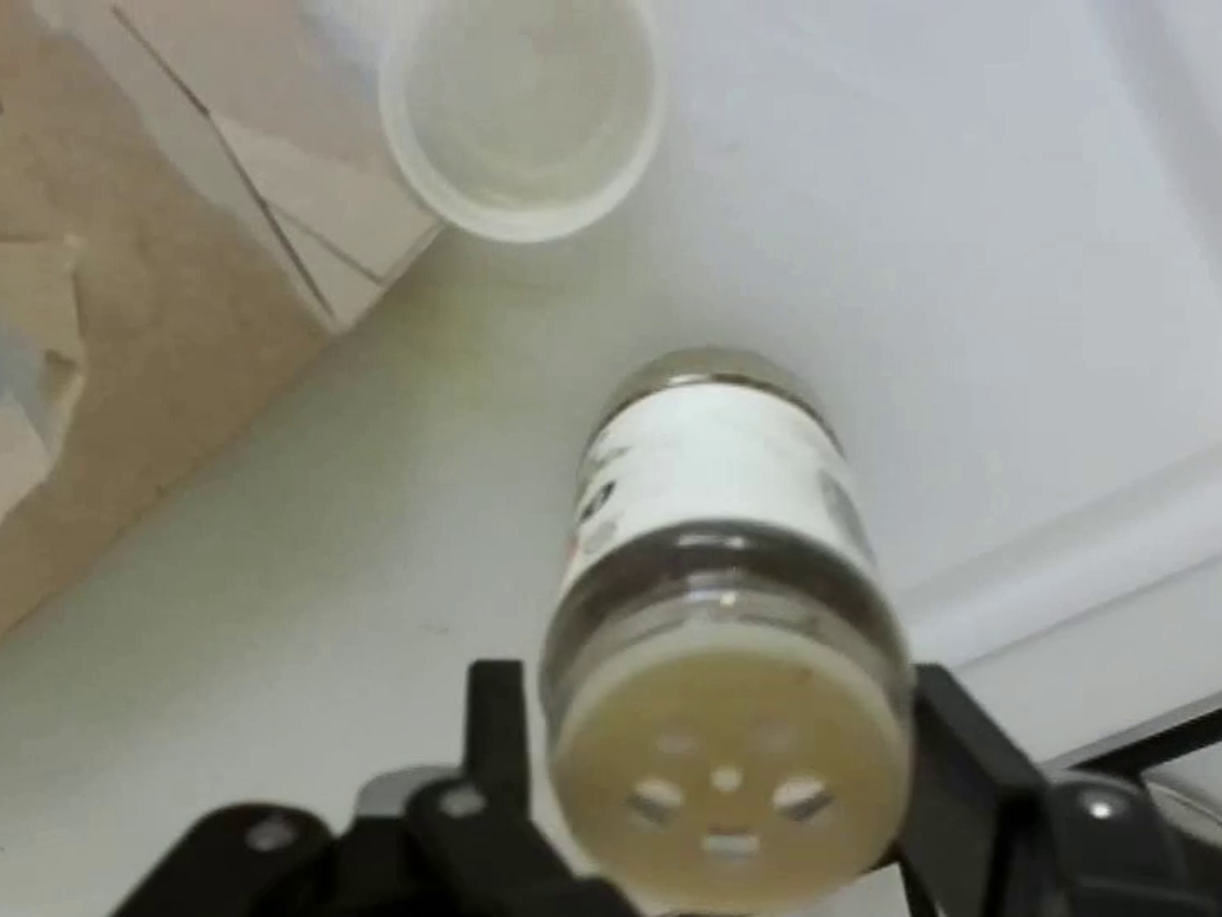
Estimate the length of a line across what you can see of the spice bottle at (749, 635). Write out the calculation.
True size ~ 4.5 cm
Opposite edges: (546, 635), (903, 635)
Size in the image = 903 - 546 = 357 px
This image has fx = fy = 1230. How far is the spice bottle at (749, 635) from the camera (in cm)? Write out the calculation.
Depth = focal length * true size / size in the image = 1230 * 4.5 / 357 = 15.5 cm
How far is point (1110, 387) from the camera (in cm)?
21.6
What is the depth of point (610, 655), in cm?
14.9
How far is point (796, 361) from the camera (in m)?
0.223
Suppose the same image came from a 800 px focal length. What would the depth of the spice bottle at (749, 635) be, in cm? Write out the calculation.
Depth = focal length * true size / size in the image = 800 * 4.5 / 357 = 10.1 cm
